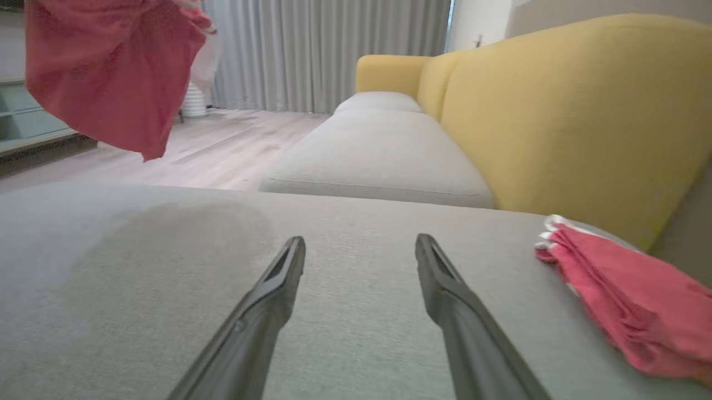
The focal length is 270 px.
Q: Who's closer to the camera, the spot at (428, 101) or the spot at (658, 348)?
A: spot at (658, 348)
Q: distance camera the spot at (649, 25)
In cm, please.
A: 39.8
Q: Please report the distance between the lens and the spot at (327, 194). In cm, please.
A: 60.9
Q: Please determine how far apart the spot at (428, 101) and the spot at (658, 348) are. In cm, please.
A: 188.6
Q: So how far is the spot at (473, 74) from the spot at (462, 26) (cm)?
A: 193.8
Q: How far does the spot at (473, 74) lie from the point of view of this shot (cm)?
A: 98.2
